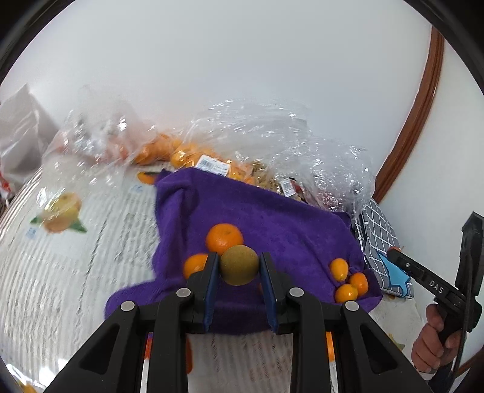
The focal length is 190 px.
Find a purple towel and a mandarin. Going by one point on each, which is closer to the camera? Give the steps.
Purple towel: pixel (266, 217), depth ≈ 31.4 cm
Mandarin: pixel (224, 238), depth ≈ 19.9 cm
Comparison: 19.9 < 31.4
Closer: mandarin
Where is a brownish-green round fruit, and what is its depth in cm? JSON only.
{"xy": [239, 265], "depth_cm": 10.7}
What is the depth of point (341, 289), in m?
0.217
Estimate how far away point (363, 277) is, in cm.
23.6
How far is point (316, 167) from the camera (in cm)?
40.7
